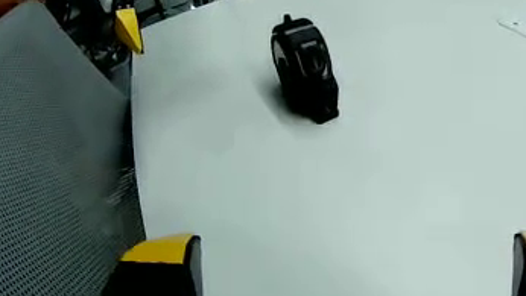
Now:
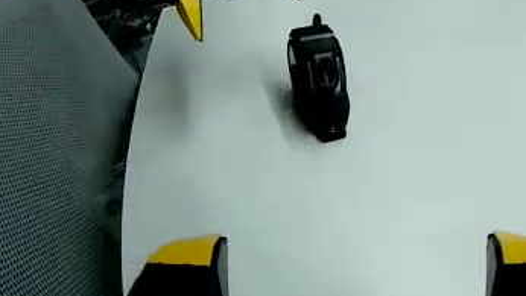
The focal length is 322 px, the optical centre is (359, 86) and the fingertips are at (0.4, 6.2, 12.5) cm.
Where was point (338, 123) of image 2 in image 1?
[331, 103]
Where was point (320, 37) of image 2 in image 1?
[302, 29]
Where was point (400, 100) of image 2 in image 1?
[380, 79]
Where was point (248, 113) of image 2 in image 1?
[240, 107]
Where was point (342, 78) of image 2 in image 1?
[328, 62]
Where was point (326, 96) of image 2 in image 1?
[316, 80]
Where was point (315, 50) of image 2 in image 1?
[300, 41]
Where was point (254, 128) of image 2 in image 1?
[248, 120]
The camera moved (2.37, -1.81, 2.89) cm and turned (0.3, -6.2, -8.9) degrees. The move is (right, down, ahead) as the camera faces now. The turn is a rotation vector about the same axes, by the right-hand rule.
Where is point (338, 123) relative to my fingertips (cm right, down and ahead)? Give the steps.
Same point in image 1: (331, 103)
Lens distortion: small
Corrected for the turn = (331, 103) rotated by (-0.3, 6.2, 8.9) degrees = (363, 103)
Parallax in x = 363 − 338 = 25 px
Pixels from centre = 363 − 359 = 4 px
Depth = (focal length × move right − pixels from centre × move ahead) / parallax = (322 × 2.37 − 4 × 2.89) / 25 = (763.14 − 11.56) / 25 = 751.58 / 25 = 30.1 cm
Right of the camera = (x − centre x) × depth / focal length = (338 − 359) × 30.1 / 322 = -2.0 cm
Down from the camera = (y − centre y) × depth / focal length = (123 − 86) × 30.1 / 322 = 3.5 cm
Offset = (right, down, depth) − fingertips = (-2.0, 3.5, 30.1) − (0.4, 6.2, 12.5) = (-2.4, -2.7, 17.6) cm
Between the fingers? no
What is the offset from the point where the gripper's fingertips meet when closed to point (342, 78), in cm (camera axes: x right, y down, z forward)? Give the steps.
Same point in image 1: (328, 62)
Lens distortion: small
Corrected for the turn = (328, 62) rotated by (-0.3, 6.2, 8.9) degrees = (367, 62)
Parallax in x = 367 − 342 = 25 px
Pixels from centre = 367 − 359 = 8 px
Depth = (focal length × move right − pixels from centre × move ahead) / parallax = (322 × 2.37 − 8 × 2.89) / 25 = (763.14 − 23.12) / 25 = 740.02 / 25 = 29.6 cm
Right of the camera = (x − centre x) × depth / focal length = (342 − 359) × 29.6 / 322 = -1.6 cm
Down from the camera = (y − centre y) × depth / focal length = (78 − 86) × 29.6 / 322 = -0.7 cm
Offset = (right, down, depth) − fingertips = (-1.6, -0.7, 29.6) − (0.4, 6.2, 12.5) = (-2.0, -6.9, 17.1) cm
Between the fingers? no
